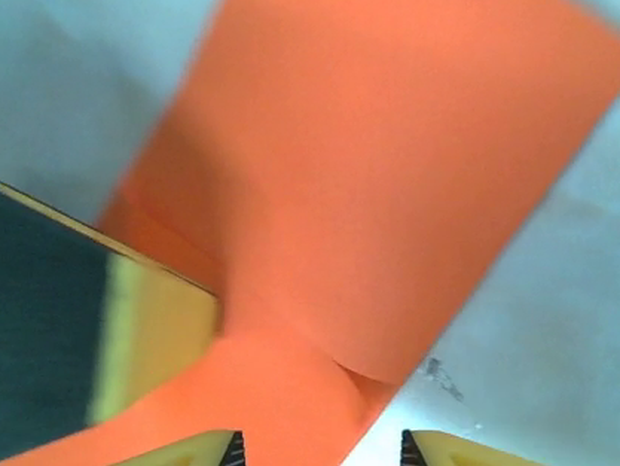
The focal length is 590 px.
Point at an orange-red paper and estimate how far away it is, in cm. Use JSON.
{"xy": [394, 88], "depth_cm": 14.3}
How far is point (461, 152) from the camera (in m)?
0.138
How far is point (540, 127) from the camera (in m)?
0.133
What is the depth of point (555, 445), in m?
0.131
